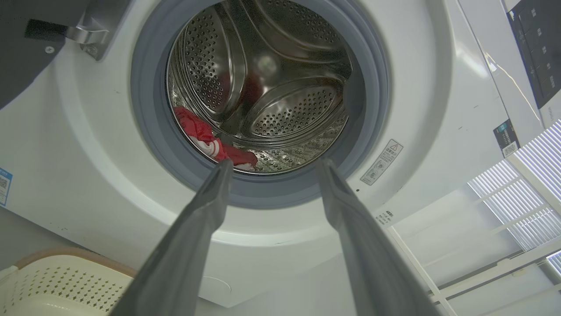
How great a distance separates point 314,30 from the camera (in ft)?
1.843

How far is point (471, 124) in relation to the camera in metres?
0.286

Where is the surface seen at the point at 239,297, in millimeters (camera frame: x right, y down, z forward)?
(-98, 362, 532)

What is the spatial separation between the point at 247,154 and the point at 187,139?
21.5cm

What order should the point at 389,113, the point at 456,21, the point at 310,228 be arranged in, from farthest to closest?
1. the point at 310,228
2. the point at 389,113
3. the point at 456,21

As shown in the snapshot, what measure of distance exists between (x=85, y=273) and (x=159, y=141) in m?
0.266

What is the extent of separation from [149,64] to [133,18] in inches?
1.99

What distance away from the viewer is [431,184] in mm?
340

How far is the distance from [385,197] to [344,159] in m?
0.101

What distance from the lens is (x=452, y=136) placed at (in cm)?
29.4

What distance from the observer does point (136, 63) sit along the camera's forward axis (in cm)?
26.0

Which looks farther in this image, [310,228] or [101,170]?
[310,228]

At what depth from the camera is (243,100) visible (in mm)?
689

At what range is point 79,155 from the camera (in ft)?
1.000

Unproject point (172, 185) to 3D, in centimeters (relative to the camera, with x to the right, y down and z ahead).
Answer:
(-18.0, 5.6, 36.2)

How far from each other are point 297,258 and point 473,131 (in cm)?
36.9

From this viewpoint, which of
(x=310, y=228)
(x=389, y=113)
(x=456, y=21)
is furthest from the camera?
(x=310, y=228)

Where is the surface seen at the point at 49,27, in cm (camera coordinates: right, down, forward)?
(-21.2, -11.5, 18.6)

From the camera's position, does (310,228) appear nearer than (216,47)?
Yes

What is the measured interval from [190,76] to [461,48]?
639 millimetres

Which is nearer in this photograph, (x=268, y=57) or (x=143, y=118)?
(x=143, y=118)

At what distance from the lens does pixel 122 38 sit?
0.246 meters

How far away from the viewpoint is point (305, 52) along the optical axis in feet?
1.970
